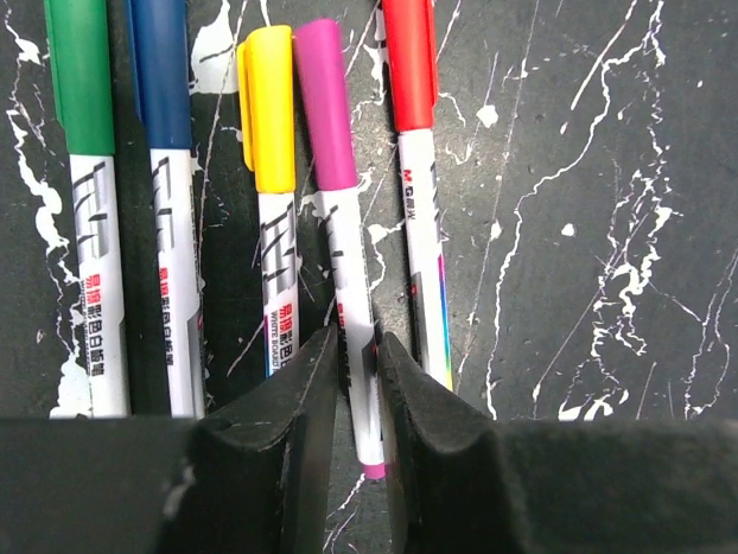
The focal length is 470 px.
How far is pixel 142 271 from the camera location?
134 mm

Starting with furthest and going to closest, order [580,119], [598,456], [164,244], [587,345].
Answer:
[587,345]
[580,119]
[164,244]
[598,456]

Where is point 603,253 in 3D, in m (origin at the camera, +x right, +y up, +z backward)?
(0.082, 0.008, -0.164)

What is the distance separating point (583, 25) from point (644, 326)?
10.9 cm

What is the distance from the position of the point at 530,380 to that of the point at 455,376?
0.03 m

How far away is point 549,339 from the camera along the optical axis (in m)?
0.17

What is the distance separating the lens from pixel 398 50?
0.12m

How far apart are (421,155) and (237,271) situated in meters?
0.06

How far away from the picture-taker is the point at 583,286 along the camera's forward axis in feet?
0.55

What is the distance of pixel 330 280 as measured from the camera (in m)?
0.15

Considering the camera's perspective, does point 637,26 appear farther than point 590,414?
No

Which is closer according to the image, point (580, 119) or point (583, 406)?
point (580, 119)

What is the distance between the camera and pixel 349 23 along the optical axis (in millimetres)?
128

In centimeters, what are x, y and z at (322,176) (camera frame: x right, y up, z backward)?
(-1.3, 2.8, -12.9)

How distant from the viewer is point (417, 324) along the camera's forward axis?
0.15 metres

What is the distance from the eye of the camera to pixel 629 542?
29 millimetres

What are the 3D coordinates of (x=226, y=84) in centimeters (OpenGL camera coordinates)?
(-3.9, 5.2, -12.6)

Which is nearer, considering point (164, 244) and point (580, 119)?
point (164, 244)

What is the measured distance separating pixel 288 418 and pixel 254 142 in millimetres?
77

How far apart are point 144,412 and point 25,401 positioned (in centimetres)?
3.4

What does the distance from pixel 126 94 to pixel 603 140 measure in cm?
14.4

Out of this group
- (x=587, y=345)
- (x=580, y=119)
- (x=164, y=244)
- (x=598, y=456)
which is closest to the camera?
(x=598, y=456)

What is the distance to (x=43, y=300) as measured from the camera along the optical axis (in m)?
0.13
